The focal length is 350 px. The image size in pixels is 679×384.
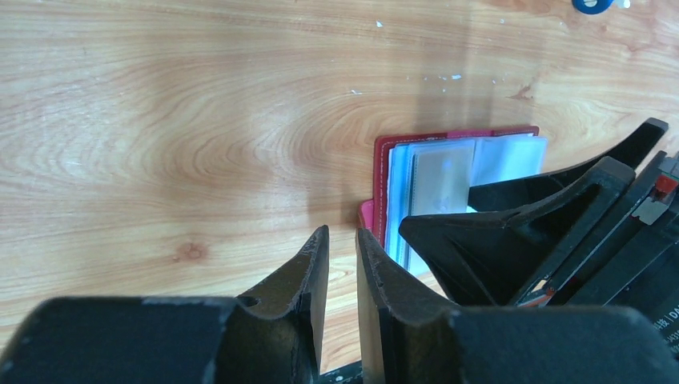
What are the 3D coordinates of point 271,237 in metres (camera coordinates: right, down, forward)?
(-0.043, 0.024, 0.200)

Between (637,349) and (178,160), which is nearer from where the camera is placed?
(637,349)

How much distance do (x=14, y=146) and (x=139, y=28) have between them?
0.068 meters

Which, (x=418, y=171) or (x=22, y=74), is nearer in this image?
(x=22, y=74)

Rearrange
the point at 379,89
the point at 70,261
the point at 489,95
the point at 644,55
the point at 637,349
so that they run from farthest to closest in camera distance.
1. the point at 644,55
2. the point at 489,95
3. the point at 379,89
4. the point at 70,261
5. the point at 637,349

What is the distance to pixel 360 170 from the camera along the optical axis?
0.217m

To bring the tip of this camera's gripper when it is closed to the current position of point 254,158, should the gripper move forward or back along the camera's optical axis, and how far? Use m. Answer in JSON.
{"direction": "forward", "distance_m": 0.033}

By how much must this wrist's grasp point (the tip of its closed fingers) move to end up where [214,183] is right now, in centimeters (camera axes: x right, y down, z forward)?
(-6.6, -2.3, 2.7)

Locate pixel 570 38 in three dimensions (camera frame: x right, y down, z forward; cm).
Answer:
(18.5, -12.9, 28.1)

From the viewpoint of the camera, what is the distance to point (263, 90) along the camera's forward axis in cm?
17.5

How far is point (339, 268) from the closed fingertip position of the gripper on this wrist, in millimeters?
87

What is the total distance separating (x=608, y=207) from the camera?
0.392 ft

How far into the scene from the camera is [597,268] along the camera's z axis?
5.64 inches

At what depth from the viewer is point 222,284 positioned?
7.62 inches

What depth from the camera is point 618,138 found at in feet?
1.205

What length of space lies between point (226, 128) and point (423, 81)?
0.126 meters

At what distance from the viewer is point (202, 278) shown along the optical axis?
187mm

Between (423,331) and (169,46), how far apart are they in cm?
16.2

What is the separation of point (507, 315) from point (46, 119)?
17.6 centimetres

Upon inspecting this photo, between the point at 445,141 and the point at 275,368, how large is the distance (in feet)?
0.693

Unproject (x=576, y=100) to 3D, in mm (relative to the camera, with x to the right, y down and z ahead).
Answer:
(207, -86, 308)

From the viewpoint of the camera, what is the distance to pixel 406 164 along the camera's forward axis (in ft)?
0.730

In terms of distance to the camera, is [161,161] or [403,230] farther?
[403,230]

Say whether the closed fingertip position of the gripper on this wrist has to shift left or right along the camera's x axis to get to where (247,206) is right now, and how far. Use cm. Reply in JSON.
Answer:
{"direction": "left", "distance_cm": 5.2}

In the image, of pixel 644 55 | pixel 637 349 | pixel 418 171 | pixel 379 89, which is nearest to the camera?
pixel 637 349

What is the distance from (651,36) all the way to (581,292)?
0.344 metres

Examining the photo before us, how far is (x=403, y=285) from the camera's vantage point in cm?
8.6
